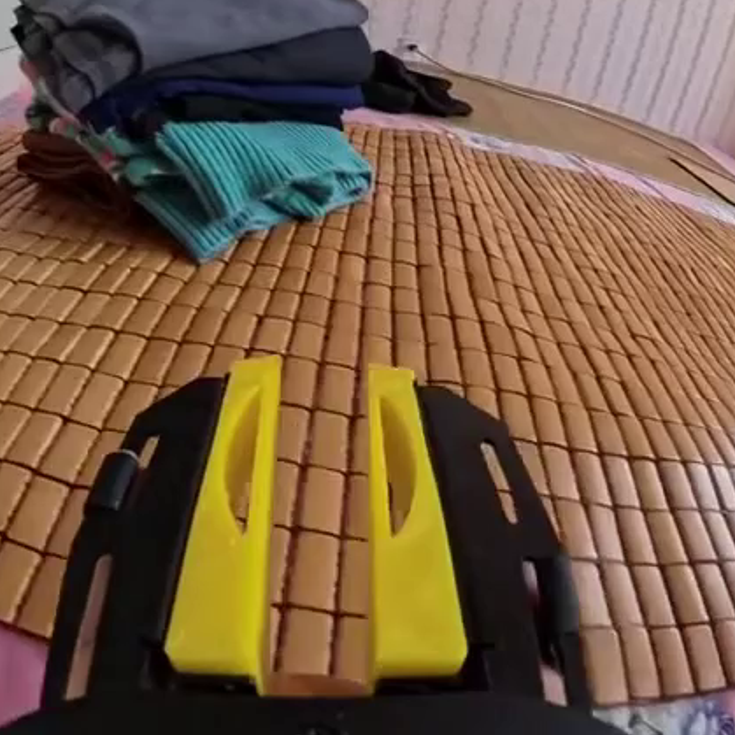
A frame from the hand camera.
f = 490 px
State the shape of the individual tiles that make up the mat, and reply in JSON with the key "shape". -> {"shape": "rectangular"}
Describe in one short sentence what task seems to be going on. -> The gripper seems to be folding or stacking clothes.
Tell me the distance from the viewpoint to the bamboo mat @ 574,325. Answer in a sentence. -> The scene depth at the bamboo mat @ 574,325 is 421 millimetres.
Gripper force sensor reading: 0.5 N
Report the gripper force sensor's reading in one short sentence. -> The gripper force sensor reads 0.5 N.
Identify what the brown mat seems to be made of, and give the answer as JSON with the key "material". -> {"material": "bamboo or wood"}
